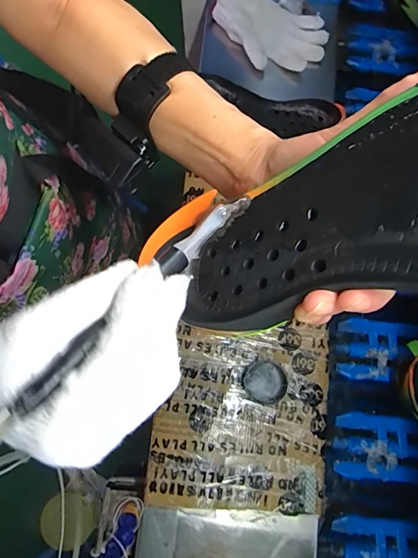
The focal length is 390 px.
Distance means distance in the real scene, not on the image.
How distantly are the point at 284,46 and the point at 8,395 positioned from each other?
70.2 centimetres

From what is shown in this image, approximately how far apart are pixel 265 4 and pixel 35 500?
4.509 feet

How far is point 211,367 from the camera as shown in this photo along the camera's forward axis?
0.569 metres

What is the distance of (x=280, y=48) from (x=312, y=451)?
647mm

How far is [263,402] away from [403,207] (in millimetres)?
424

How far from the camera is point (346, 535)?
55.9cm

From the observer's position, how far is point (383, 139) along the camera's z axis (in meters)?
0.196

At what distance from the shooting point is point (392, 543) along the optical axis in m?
0.553

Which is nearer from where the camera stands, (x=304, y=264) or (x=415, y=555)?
(x=304, y=264)

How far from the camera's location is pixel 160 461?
0.540 metres

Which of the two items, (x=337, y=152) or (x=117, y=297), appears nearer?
(x=117, y=297)

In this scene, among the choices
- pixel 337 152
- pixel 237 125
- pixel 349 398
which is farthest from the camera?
pixel 349 398

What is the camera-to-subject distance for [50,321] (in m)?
0.194

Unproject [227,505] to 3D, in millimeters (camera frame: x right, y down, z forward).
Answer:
(25, 307, 531)

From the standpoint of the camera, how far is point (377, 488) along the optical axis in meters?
0.753

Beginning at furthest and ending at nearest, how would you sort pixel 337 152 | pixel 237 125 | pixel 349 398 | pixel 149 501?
1. pixel 349 398
2. pixel 149 501
3. pixel 237 125
4. pixel 337 152

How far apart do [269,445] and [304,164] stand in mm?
443

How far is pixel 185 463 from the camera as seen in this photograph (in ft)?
1.772

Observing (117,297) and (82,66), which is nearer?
(117,297)

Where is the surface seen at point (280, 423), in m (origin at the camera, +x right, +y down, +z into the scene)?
(0.102, 0.205, 0.553)

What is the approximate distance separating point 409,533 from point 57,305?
2.040 ft

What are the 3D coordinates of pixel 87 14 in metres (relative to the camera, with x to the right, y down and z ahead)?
(-0.089, -0.195, 0.287)

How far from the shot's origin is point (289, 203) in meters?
0.228
